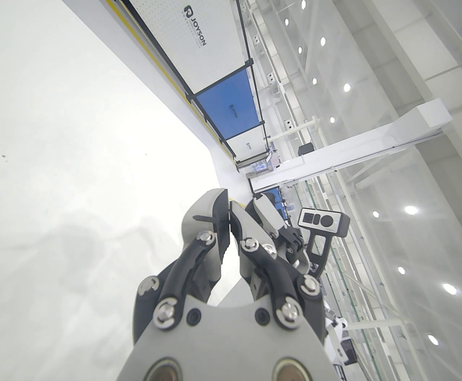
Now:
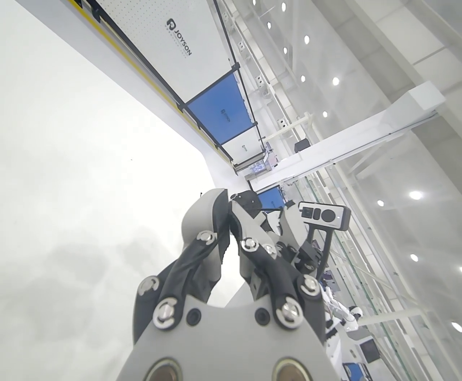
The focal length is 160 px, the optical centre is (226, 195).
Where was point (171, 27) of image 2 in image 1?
[188, 14]
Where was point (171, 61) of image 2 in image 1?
[183, 49]
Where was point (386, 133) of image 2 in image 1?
[389, 146]
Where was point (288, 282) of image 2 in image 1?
on the gripper
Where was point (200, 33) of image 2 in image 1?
[216, 24]
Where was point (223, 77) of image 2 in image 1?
[235, 71]
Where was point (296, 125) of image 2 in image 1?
[303, 128]
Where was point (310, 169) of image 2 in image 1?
[311, 173]
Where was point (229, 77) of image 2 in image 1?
[241, 72]
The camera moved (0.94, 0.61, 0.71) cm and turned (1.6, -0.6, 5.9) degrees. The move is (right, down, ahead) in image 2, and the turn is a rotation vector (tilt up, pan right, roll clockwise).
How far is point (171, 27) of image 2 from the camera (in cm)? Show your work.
Match in image 1: (188, 14)
Lens distortion: small
With the camera's turn undone = (188, 14) rotated by (-1.6, 0.6, -5.9) degrees = (173, 29)
Disparity in x = 173 − 171 = 2 px, too small to triangulate
Depth by eye ≈ 131.1 cm
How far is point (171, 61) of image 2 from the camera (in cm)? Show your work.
Match in image 1: (183, 49)
Lens distortion: small
With the camera's turn undone = (183, 49) rotated by (-1.6, 0.6, -5.9) degrees = (172, 62)
Disparity in x = 172 − 171 = 1 px, too small to triangulate
Depth by eye ≈ 149.2 cm
